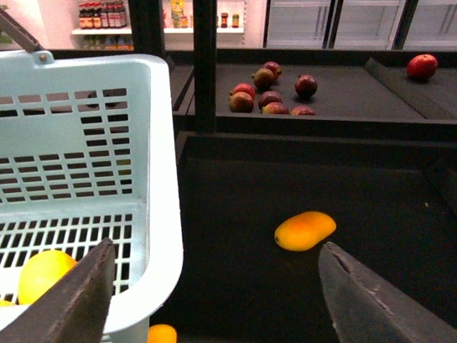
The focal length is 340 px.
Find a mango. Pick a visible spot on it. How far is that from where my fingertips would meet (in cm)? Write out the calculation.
Where the fingertips would meet: pixel (215, 252), depth ≈ 10.0 cm
Mango: pixel (304, 230), depth ≈ 57.6 cm
Ahead = object depth − fingertip depth = 57.6 − 10.0 = 47.6 cm
Right of the fingertips ≈ 19.2 cm
Down from the fingertips ≈ 6.8 cm
Total distance = √(ahead² + right² + down²) = √(47.6² + 19.2² + 6.8²) = 51.8 cm
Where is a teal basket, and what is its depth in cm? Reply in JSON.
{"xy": [48, 153], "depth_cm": 38.4}
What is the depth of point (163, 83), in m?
0.30
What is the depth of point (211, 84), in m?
0.60
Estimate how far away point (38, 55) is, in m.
0.33
